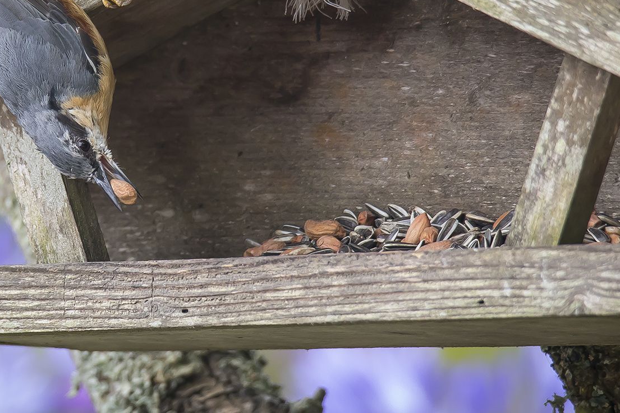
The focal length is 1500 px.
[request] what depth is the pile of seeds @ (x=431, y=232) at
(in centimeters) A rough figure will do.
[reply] 55
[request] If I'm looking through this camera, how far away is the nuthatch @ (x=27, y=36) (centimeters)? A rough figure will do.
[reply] 54
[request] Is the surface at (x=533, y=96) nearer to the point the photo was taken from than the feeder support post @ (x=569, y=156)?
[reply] No.
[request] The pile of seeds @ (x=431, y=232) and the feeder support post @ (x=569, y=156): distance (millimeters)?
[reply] 90
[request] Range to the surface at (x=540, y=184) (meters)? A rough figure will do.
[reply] 0.48
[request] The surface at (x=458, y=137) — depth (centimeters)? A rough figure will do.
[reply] 57
